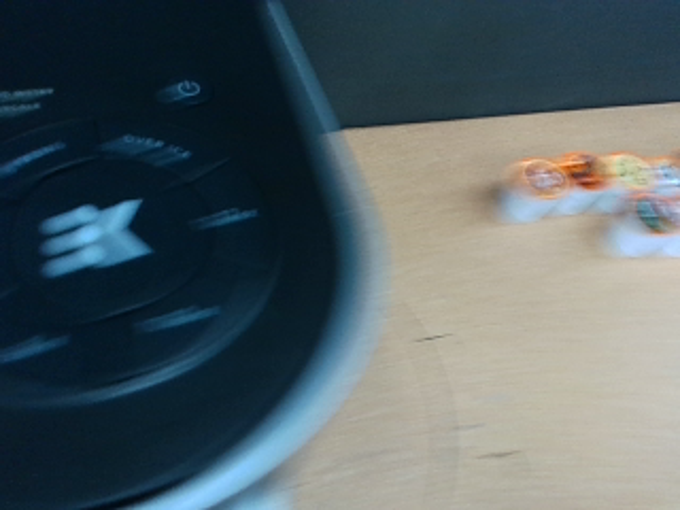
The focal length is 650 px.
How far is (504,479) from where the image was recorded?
450 mm

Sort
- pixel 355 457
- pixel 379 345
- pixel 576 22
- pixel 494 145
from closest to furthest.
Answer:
1. pixel 355 457
2. pixel 379 345
3. pixel 576 22
4. pixel 494 145

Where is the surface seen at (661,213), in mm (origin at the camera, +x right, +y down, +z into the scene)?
(281, -37, 592)

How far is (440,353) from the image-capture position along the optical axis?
1.631 feet

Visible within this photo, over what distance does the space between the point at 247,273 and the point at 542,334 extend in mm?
435

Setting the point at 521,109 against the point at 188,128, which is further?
the point at 521,109

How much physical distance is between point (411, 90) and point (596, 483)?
0.357m

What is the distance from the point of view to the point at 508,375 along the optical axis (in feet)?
1.638

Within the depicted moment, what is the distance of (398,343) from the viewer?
0.494 m

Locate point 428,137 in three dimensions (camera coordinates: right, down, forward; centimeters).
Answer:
(7.6, -11.5, 63.6)

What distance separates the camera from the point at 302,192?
15.3 cm

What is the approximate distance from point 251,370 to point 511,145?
1.891 ft

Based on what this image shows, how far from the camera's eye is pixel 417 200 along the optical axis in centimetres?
58.5

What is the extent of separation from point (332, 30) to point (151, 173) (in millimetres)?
395

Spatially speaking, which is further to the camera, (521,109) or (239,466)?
(521,109)

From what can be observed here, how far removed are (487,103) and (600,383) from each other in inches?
11.44

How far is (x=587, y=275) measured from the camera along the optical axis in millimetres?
577

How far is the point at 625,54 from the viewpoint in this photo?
25.16 inches

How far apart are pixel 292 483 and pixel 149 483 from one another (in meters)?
0.326

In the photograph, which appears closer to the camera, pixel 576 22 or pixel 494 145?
pixel 576 22

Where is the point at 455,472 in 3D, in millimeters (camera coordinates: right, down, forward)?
(72, 149, 446)

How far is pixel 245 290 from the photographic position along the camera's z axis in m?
0.134

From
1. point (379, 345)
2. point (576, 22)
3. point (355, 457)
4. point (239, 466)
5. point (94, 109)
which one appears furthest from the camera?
point (576, 22)
